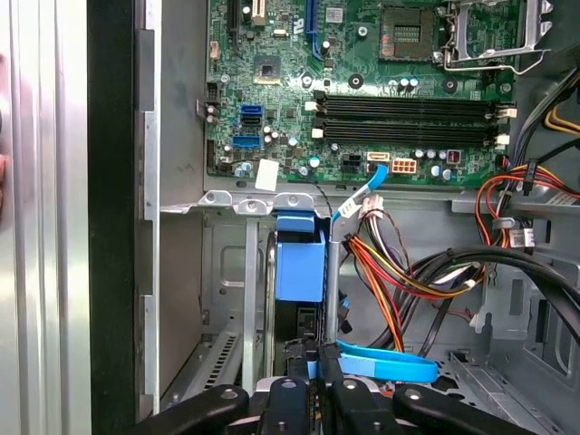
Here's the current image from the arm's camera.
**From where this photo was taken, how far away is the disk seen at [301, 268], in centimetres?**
Somewhere near 16.1cm.

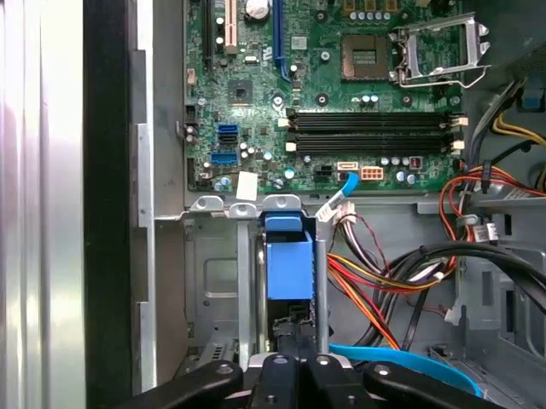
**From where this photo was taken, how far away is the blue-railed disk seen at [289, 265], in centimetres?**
Somewhere near 15.4cm.

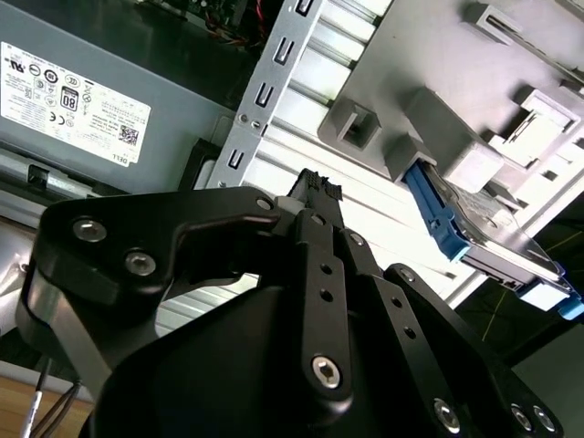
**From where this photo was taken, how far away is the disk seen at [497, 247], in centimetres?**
Somewhere near 24.5cm.

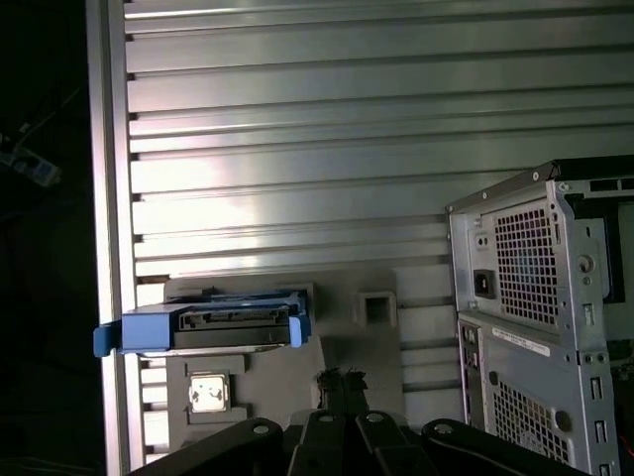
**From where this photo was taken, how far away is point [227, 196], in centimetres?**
Somewhere near 37.7cm.

